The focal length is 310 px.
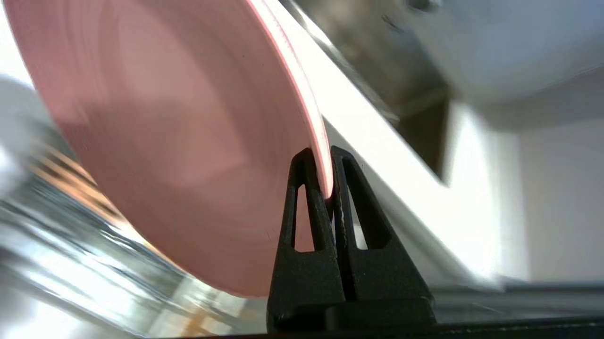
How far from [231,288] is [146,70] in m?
0.144

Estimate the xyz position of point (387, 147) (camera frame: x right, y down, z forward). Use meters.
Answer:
(0.150, -0.045, 0.542)

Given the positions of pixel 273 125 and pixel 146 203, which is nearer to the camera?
pixel 273 125

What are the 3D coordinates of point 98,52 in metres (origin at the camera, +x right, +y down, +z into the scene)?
(-0.125, -0.074, 0.188)

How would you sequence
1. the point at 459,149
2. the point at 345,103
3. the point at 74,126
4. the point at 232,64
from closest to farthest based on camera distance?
1. the point at 232,64
2. the point at 74,126
3. the point at 345,103
4. the point at 459,149

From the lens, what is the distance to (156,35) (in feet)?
0.556

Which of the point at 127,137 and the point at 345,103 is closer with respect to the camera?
the point at 127,137

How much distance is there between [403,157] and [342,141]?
0.154 metres

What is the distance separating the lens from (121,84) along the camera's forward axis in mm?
197

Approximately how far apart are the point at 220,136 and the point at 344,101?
357 millimetres

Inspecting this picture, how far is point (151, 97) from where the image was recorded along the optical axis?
19.4 centimetres

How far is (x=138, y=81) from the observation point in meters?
0.192

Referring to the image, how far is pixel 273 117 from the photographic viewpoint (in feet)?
0.496

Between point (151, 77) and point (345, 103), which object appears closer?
point (151, 77)

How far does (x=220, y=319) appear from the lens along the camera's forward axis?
566 mm

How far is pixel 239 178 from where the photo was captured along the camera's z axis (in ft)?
0.616

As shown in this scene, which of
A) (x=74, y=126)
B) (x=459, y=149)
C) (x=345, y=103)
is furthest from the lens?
(x=459, y=149)

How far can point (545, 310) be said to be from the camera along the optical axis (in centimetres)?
54.5

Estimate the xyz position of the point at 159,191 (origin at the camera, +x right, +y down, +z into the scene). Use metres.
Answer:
(-0.103, 0.014, 0.220)

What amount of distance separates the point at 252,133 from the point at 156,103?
0.075 metres

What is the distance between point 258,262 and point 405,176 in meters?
0.424

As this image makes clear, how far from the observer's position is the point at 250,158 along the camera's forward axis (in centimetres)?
17.8
